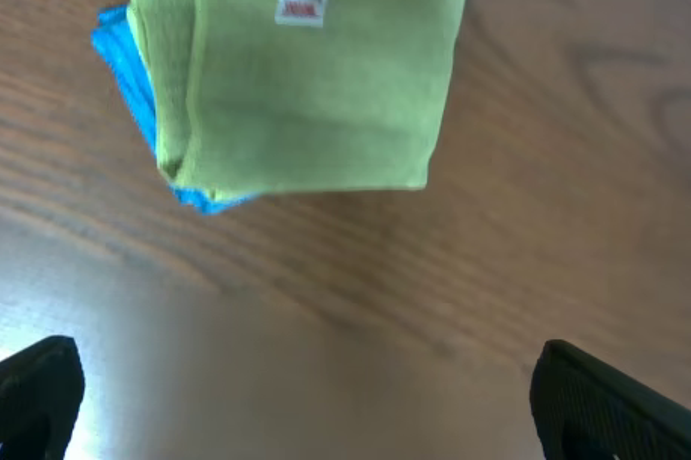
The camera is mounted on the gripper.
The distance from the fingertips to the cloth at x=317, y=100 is 15.6 cm.
